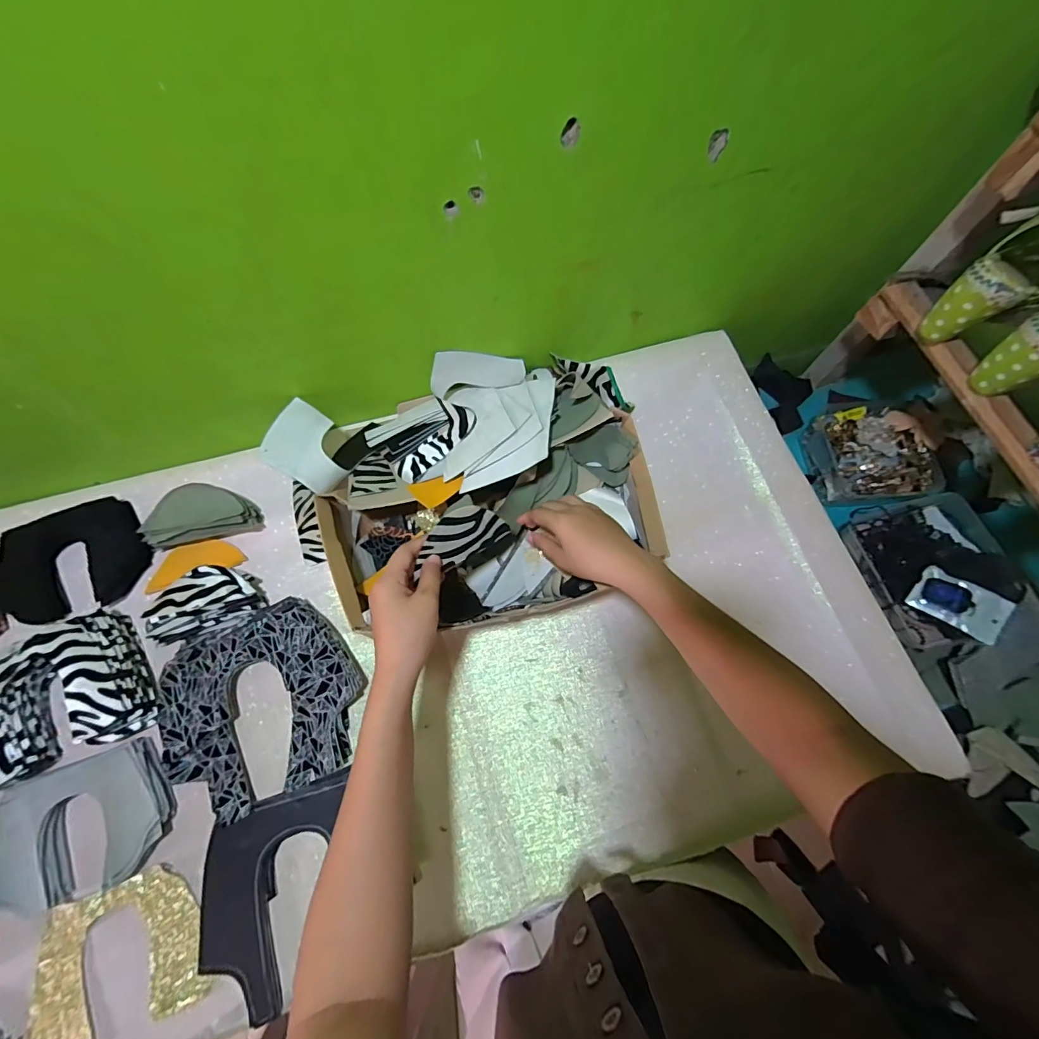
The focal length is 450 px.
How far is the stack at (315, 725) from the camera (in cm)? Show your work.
Opposite edges: (163, 766), (361, 669)
Physical span ≈ 24.2 cm
Apparent span = √((361 - 163)² + (766 - 669)²) = 220 px
Distance = focal length · physical span / apparent span = 450 · 24.2 / 220 = 49.5 cm
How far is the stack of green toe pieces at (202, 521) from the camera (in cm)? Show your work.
Opposite edges: (139, 530), (258, 506)
Physical span ≈ 15.0 cm
Apparent span = √((258 - 139)² + (530 - 506)²) = 121 px
Distance = focal length · physical span / apparent span = 450 · 15.0 / 121 = 55.8 cm
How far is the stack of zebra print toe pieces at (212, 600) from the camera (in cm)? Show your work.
Opposite edges: (144, 628), (260, 581)
Physical span ≈ 14.6 cm
Apparent span = √((260 - 144)² + (628 - 581)²) = 125 px
Distance = focal length · physical span / apparent span = 450 · 14.6 / 125 = 52.6 cm
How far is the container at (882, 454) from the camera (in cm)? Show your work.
Opposite edges: (805, 451), (933, 451)
Physical span ≈ 20.6 cm
Apparent span = 933 - 805 = 128 px
Distance = focal length · physical span / apparent span = 450 · 20.6 / 128 = 72.4 cm
